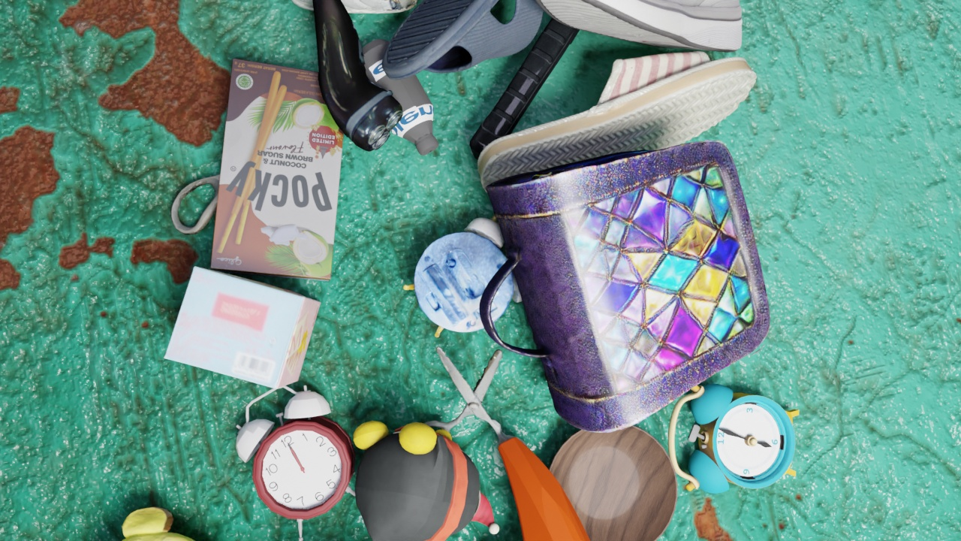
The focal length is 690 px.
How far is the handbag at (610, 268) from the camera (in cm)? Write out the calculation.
Edge pixels: (581, 163), (636, 424)
Actual size across the line of sight ~ 22.2 cm
Size in the image = sqrt((636 - 581)**2 + (424 - 163)**2) = 267 px
Distance = focal length * actual size / size in the image = 690 * 22.2 / 267 = 57.4 cm
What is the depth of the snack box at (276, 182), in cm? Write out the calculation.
Edge pixels: (288, 67), (269, 273)
Actual size across the line of sight ~ 18.7 cm
Size in the image = sqrt((288 - 269)**2 + (273 - 67)**2) = 207 px
Distance = focal length * actual size / size in the image = 690 * 18.7 / 207 = 62.3 cm
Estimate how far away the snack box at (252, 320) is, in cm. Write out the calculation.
Edge pixels: (179, 311), (307, 347)
Actual size across the line of sight ~ 11.4 cm
Size in the image = sqrt((307 - 179)**2 + (347 - 311)**2) = 133 px
Distance = focal length * actual size / size in the image = 690 * 11.4 / 133 = 59.1 cm
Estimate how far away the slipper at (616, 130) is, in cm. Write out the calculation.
Edge pixels: (481, 181), (755, 79)
Actual size across the line of sight ~ 26.5 cm
Size in the image = sqrt((755 - 481)**2 + (181 - 79)**2) = 292 px
Distance = focal length * actual size / size in the image = 690 * 26.5 / 292 = 62.6 cm
